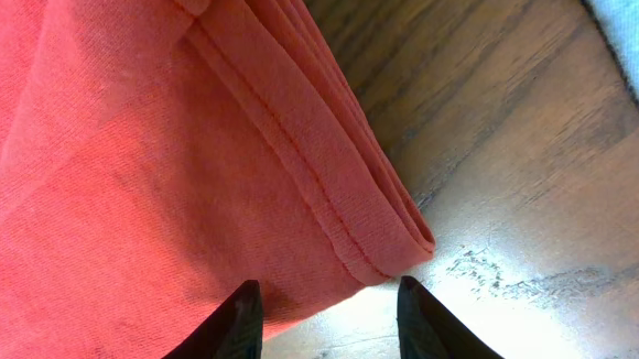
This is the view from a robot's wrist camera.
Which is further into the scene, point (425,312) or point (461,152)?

Point (461,152).

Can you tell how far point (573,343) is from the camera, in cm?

About 10.4 cm.

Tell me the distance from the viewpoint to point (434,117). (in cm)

About 9.3 cm.

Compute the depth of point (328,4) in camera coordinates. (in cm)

About 9.0 cm.

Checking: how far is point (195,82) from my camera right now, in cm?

About 9.6 cm.

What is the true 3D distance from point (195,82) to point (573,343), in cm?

About 13.2 cm.

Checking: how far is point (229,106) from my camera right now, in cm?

About 9.7 cm.

